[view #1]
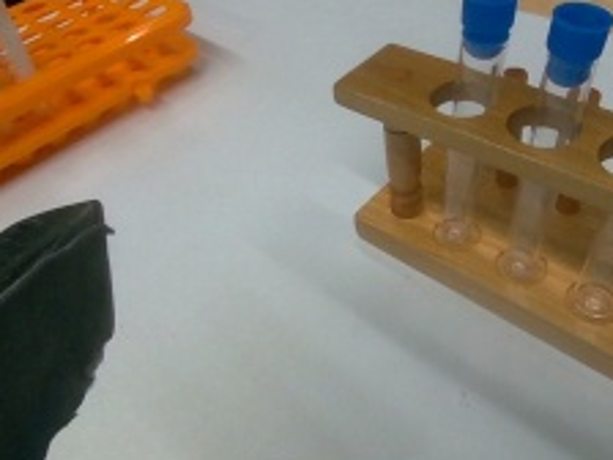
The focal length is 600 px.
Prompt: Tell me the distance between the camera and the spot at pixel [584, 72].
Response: 16.1 cm

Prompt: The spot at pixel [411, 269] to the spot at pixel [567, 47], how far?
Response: 12.6 cm

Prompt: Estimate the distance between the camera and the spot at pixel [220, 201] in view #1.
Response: 31.4 cm

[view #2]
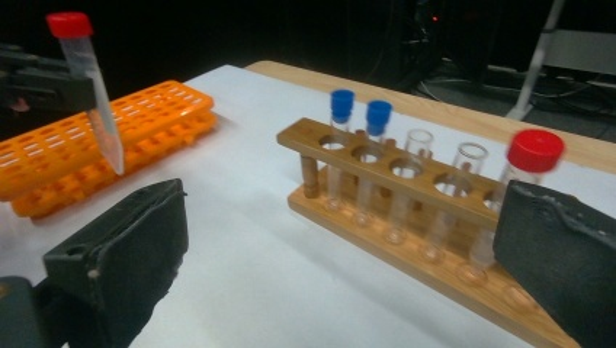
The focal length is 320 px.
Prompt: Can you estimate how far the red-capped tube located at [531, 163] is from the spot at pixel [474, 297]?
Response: 11.2 cm

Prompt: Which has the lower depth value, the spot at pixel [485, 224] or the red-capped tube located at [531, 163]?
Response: the red-capped tube located at [531, 163]

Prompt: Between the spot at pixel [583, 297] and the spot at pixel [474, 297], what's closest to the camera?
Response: the spot at pixel [583, 297]

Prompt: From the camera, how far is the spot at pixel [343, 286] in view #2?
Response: 24.0 cm

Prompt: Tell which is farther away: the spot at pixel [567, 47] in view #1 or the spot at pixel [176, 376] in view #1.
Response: the spot at pixel [176, 376] in view #1

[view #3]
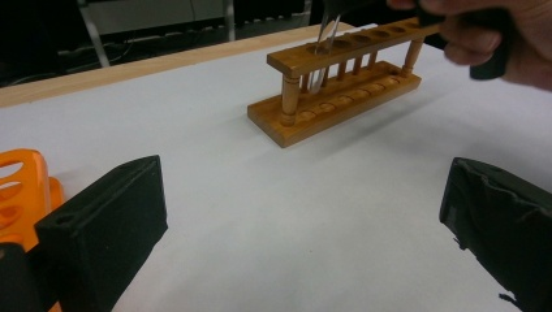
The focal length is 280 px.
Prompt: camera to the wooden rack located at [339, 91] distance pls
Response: 34.7 cm

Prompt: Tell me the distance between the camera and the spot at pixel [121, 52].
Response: 179.7 cm

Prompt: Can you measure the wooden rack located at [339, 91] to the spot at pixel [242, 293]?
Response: 25.6 cm

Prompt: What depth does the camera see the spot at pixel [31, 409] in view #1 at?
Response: 7.1 cm

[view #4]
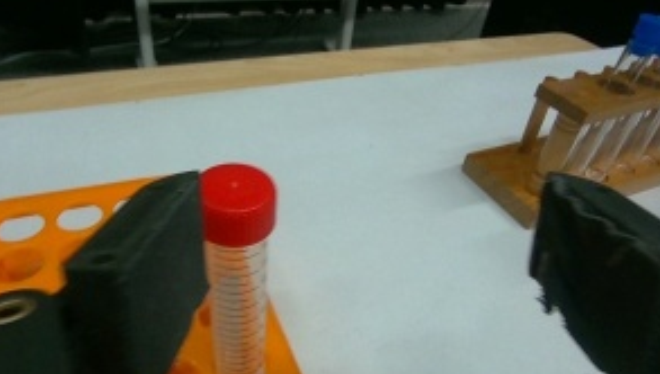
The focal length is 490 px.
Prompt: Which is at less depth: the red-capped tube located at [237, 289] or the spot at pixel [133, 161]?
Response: the red-capped tube located at [237, 289]

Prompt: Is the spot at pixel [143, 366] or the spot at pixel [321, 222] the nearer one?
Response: the spot at pixel [143, 366]

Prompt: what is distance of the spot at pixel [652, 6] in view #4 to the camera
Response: 105.9 cm

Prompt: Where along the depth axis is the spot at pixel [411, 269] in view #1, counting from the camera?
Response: 26.0 cm

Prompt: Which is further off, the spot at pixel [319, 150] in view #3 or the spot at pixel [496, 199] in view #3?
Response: the spot at pixel [319, 150] in view #3

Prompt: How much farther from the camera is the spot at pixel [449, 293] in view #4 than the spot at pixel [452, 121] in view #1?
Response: 7.1 cm

